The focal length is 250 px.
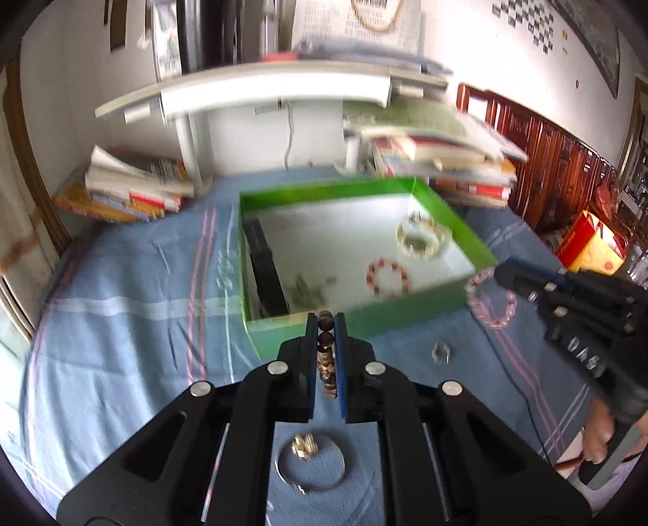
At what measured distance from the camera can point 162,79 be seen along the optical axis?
0.239 metres

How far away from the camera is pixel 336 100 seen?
1.560ft

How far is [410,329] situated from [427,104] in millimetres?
427

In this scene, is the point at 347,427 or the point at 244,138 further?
the point at 244,138

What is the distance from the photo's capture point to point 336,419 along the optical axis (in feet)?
0.626

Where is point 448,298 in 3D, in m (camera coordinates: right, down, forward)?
(0.134, 0.045, 0.242)

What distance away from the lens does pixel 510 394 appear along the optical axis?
0.189 meters

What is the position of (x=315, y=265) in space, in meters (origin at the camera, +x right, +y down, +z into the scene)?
(-0.010, 0.010, 0.322)

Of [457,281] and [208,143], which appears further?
[208,143]

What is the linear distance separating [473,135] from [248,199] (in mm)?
357

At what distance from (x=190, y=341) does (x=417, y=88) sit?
0.415 m

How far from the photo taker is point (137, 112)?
188 millimetres

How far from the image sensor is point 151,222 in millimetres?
371

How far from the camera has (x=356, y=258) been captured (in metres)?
0.332

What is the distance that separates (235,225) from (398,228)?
24.8 cm

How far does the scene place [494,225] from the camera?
0.382 meters
